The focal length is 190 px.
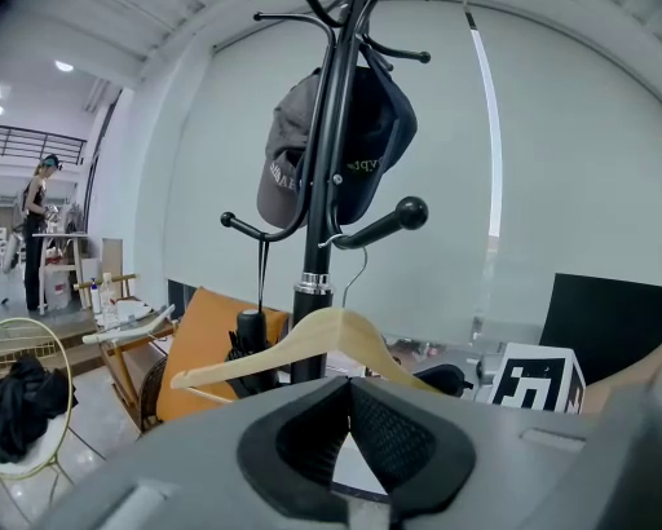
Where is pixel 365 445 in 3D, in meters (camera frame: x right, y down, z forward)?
(0.016, 0.094, 0.076)

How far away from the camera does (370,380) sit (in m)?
0.09

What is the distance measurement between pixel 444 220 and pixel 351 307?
0.44 m

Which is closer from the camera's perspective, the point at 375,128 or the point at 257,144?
the point at 375,128

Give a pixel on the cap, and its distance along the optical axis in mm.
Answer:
(291, 149), 265 mm

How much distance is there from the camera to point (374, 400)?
0.07 m

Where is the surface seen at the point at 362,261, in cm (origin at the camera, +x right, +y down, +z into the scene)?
(11.0, -1.2, 67.4)

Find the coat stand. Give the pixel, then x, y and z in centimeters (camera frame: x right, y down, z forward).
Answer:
[318,246], at (-1.4, -2.2, 22.6)

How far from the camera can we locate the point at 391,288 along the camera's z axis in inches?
25.32

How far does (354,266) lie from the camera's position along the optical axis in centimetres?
68.4

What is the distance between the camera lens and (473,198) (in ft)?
1.79

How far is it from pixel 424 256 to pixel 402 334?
0.926 ft

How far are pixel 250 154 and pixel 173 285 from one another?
1121 millimetres

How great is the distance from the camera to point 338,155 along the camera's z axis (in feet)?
0.69

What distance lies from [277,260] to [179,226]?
2.695 feet

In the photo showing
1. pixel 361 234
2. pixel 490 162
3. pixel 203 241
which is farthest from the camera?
pixel 203 241

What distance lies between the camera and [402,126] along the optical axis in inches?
8.23

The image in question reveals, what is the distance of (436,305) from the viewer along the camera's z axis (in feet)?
1.95
